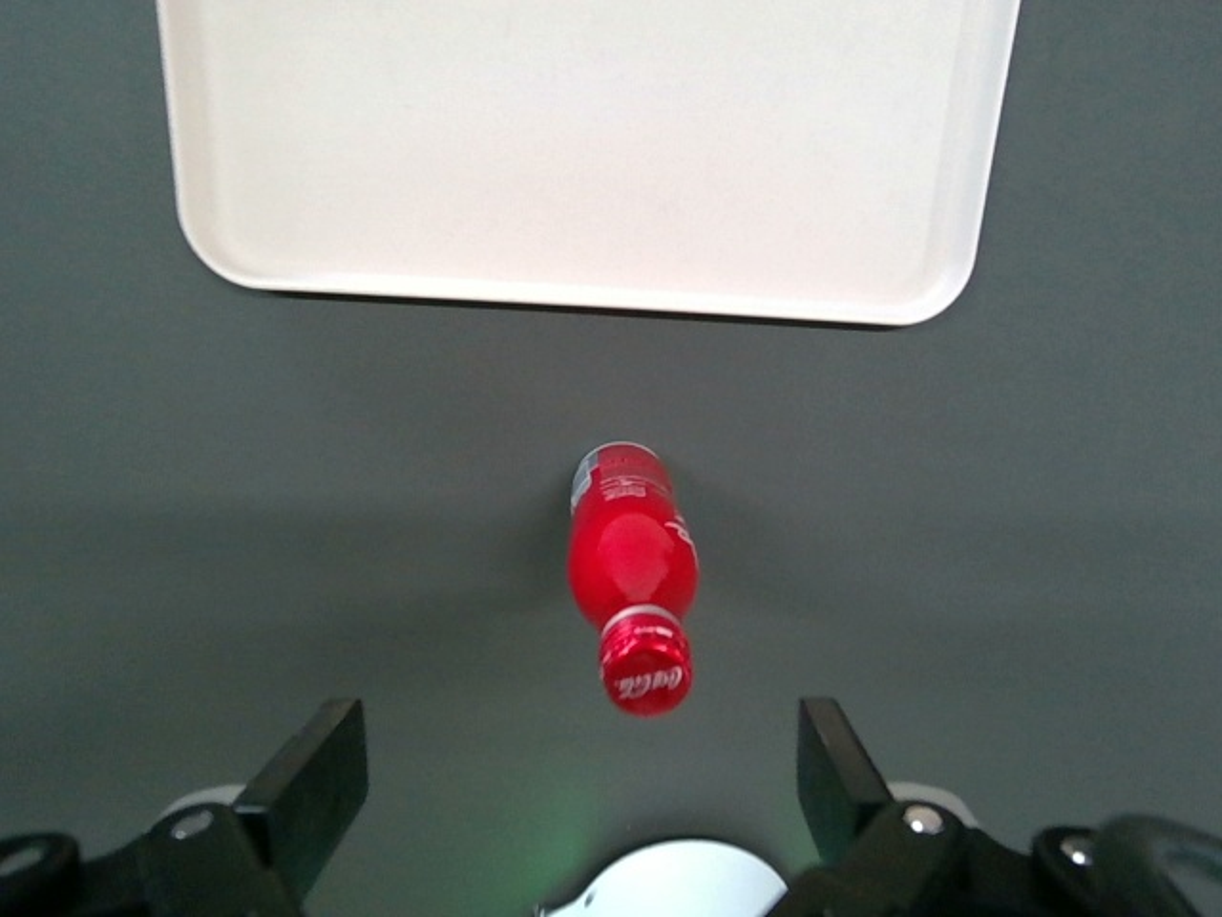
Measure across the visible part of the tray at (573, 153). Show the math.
True size ≈ 39.1 cm
Edge pixels: (172, 163), (990, 163)
Size in the image = 990 - 172 = 818 px
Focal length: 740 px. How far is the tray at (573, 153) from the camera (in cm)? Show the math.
Depth = focal length * true size / size in the image = 740 * 39.1 / 818 = 35.4 cm
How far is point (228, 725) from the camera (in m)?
0.421
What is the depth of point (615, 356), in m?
0.377
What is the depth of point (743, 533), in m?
0.408
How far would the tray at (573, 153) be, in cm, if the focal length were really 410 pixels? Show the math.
Depth = focal length * true size / size in the image = 410 * 39.1 / 818 = 19.6 cm
